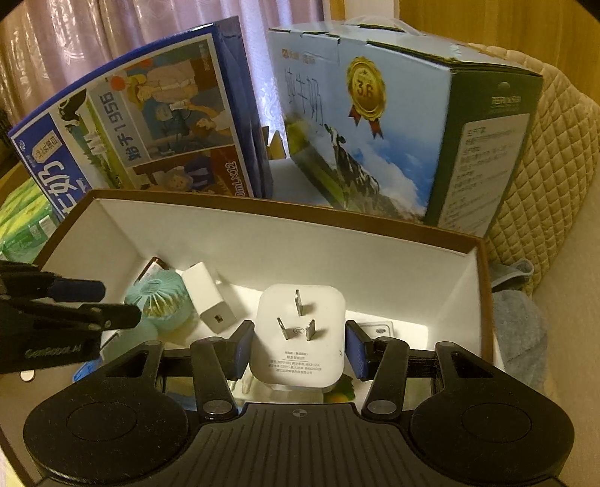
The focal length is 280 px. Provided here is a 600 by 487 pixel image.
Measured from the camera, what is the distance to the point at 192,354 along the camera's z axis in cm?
8.4

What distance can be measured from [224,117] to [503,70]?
204 millimetres

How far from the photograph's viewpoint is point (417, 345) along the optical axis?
0.21 m

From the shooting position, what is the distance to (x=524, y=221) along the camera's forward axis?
395mm

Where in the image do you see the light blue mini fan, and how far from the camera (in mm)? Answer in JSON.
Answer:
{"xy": [159, 299], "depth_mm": 226}

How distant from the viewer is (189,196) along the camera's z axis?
0.621 feet

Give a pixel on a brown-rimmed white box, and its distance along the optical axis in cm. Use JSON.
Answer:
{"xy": [284, 217], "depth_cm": 17.4}

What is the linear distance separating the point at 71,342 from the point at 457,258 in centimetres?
21.6

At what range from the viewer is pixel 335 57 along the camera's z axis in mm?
171

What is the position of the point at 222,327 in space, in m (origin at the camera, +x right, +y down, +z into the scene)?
(-0.069, 0.062, 0.241)

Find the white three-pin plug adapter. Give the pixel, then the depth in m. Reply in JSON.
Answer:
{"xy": [300, 337], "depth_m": 0.126}

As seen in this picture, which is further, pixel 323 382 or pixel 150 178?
pixel 150 178

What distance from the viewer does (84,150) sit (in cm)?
20.3

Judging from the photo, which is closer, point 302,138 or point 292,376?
point 292,376

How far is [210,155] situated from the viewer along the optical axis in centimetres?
22.8

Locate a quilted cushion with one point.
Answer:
(543,168)

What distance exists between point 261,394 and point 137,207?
0.19 metres

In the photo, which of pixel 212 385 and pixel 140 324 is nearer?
pixel 212 385

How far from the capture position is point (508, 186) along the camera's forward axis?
0.647ft

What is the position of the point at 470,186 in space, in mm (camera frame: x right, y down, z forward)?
(121, -51, 167)

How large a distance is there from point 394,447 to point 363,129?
7.90 inches
